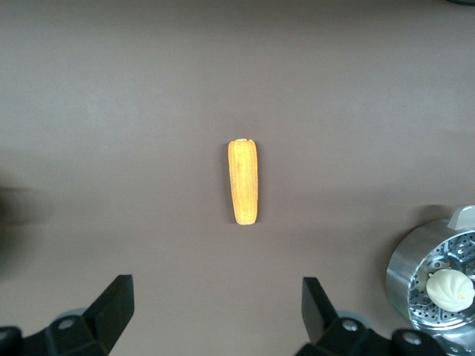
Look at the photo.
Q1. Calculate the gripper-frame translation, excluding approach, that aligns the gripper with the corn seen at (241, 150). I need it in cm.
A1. 2 centimetres to the right, 7 centimetres up.

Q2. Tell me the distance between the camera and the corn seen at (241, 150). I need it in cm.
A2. 50 centimetres.

